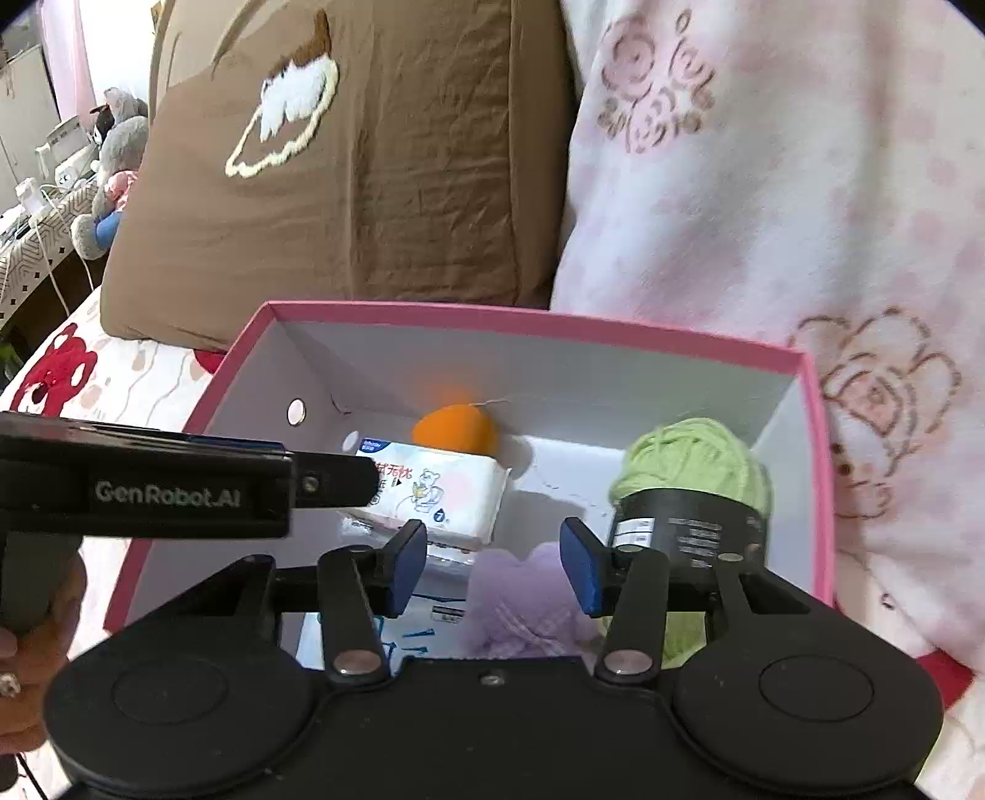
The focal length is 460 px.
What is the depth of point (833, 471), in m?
0.18
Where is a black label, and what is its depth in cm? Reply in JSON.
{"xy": [692, 528], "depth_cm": 16.7}
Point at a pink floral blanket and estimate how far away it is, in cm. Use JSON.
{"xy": [770, 185], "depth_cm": 14.3}
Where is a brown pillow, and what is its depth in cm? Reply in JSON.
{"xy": [357, 160], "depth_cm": 22.4}
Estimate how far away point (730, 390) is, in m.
0.19
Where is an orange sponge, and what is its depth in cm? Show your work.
Pixel: (456, 428)
Opposite edges: (418, 420), (502, 433)
Size in the image = sqrt((502 - 418)^2 + (433 - 420)^2) = 85 px
Real size: about 5.0 cm
Distance from the camera = focal length * real size / size in the image = 460 * 5.0 / 85 = 27.1 cm
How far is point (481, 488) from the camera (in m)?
0.21
